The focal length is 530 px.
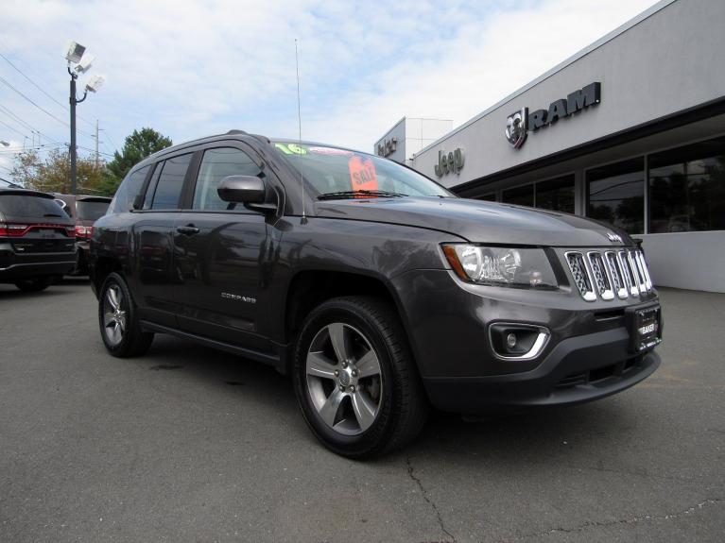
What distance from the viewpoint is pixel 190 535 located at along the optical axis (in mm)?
2123

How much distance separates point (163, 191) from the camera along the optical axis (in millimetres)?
4480

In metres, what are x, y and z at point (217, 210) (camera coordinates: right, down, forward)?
(-1.00, -0.43, 3.69)

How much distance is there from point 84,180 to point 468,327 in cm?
5305

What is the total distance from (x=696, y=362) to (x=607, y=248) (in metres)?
2.80

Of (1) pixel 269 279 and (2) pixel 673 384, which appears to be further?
(2) pixel 673 384

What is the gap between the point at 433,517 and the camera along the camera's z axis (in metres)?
2.23

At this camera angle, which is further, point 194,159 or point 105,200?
point 105,200

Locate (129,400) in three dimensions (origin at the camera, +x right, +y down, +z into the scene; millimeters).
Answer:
(-1631, 908, 3729)

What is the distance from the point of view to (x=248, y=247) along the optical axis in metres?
3.29

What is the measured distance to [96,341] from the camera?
5.75 m

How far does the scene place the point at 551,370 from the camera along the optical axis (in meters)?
2.27

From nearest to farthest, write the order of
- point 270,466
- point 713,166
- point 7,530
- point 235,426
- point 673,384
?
point 7,530
point 270,466
point 235,426
point 673,384
point 713,166

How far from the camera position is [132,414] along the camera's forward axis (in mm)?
3469

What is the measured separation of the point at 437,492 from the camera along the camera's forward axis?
7.97 ft

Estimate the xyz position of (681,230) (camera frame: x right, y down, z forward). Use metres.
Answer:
(6.36, -0.81, 10.62)

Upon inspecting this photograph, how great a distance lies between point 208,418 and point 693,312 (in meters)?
6.92

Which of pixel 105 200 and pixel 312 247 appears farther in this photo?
pixel 105 200

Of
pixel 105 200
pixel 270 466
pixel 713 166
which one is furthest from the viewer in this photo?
pixel 105 200

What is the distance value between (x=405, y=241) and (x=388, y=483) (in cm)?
115

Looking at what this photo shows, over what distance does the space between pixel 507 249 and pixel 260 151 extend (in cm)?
187

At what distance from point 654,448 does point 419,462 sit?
1.29 metres

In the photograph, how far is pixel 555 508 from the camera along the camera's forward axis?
227cm
